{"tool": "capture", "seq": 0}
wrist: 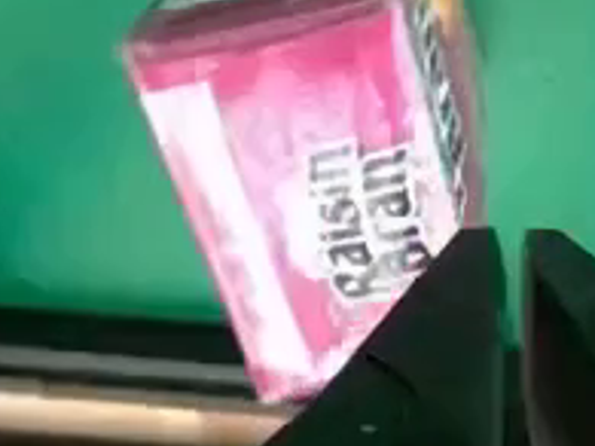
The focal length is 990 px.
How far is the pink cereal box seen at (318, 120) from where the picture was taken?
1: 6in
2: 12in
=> 1
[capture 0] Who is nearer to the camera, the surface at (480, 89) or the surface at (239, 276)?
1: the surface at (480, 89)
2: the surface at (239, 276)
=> 2
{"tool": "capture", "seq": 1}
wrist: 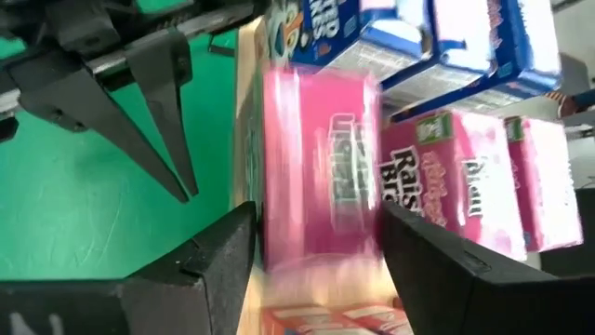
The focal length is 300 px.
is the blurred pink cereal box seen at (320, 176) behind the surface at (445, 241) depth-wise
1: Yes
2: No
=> 1
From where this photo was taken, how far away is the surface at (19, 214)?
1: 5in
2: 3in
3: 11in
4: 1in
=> 3
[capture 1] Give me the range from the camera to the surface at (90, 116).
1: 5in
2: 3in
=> 1
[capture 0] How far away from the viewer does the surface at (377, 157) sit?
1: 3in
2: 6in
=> 2
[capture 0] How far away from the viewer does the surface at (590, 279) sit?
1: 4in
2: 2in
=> 1
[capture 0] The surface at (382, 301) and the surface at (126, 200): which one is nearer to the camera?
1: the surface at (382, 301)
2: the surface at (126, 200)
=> 1
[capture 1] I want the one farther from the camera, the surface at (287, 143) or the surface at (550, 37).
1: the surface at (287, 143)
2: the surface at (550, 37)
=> 2
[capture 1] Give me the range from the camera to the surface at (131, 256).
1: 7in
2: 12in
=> 2
